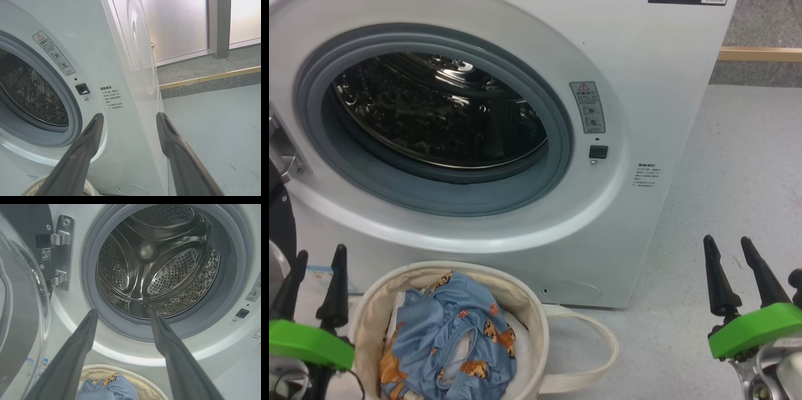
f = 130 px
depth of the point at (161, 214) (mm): 513
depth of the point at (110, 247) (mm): 572
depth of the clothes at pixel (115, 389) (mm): 353
